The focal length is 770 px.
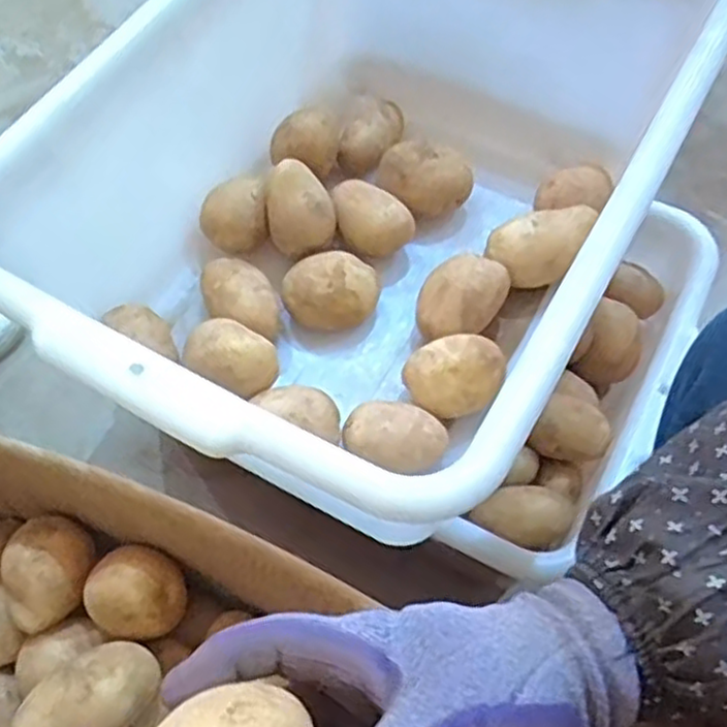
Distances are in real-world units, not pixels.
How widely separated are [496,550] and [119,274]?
356 mm

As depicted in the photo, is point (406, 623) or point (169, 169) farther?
point (169, 169)

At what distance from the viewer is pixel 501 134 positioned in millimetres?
769

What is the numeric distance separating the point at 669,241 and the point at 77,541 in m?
0.568

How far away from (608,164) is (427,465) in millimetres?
376

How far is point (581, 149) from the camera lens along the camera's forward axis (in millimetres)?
739

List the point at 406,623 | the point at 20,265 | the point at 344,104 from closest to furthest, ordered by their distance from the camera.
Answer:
the point at 406,623, the point at 20,265, the point at 344,104

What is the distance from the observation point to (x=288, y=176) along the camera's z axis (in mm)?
629

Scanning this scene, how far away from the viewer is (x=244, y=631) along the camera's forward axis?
274 mm

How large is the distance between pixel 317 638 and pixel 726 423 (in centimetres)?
18.1

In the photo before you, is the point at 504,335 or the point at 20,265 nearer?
the point at 20,265

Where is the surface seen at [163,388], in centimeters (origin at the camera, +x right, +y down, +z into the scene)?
(-10.2, 1.3, 38.9)

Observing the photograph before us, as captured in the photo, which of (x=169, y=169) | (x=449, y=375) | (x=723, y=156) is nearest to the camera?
(x=449, y=375)

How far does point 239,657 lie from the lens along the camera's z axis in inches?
10.59

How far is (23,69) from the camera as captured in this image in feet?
3.853

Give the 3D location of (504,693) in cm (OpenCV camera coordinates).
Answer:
(4.5, 10.6, 24.9)

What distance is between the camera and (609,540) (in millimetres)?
294

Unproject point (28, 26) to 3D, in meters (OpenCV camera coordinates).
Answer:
(-0.530, -0.533, 1.203)

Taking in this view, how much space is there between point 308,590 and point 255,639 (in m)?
0.137

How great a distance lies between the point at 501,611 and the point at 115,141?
0.446 metres

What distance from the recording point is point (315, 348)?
636mm

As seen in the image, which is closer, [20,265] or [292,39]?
[20,265]

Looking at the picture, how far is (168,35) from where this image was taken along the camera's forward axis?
1.858 feet
